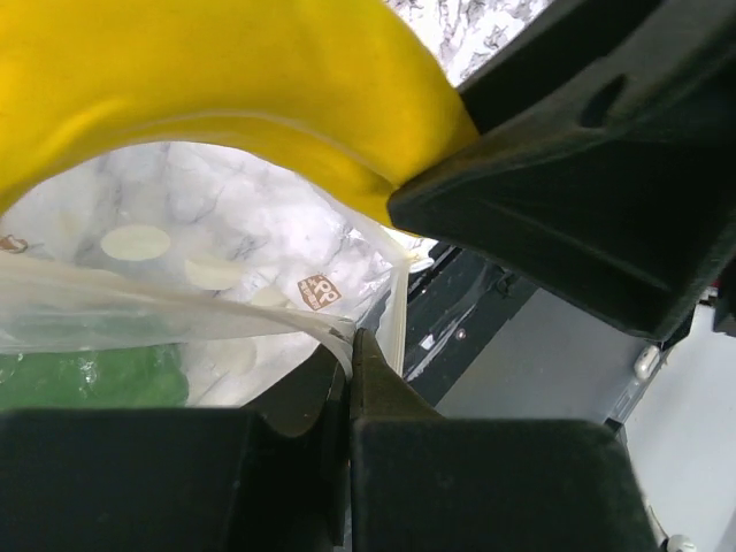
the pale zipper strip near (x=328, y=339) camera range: 12.7 centimetres
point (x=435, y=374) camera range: 46.0 centimetres
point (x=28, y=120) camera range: 6.4 centimetres
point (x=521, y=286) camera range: 51.8 centimetres
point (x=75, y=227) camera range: 24.4 centimetres
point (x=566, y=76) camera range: 11.7 centimetres
